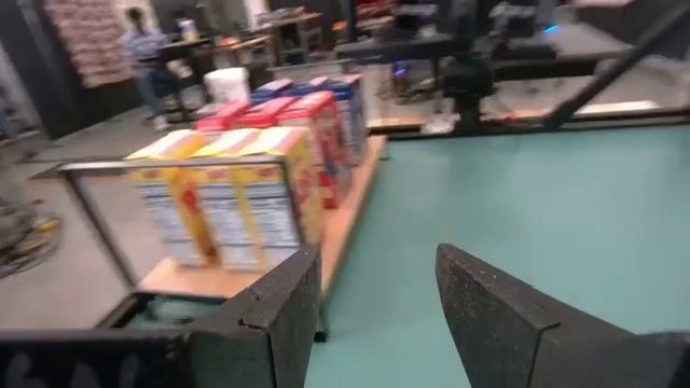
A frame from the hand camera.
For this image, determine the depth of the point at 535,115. 68.5 centimetres
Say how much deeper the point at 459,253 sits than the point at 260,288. 2.1 centimetres
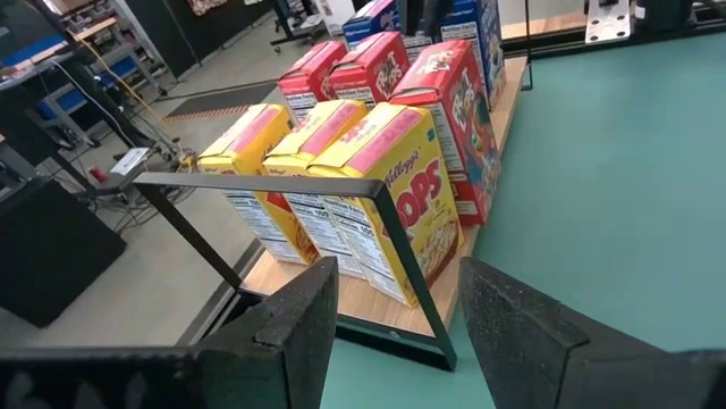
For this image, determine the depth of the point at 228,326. 6.5 centimetres
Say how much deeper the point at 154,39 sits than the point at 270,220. 424.8 centimetres
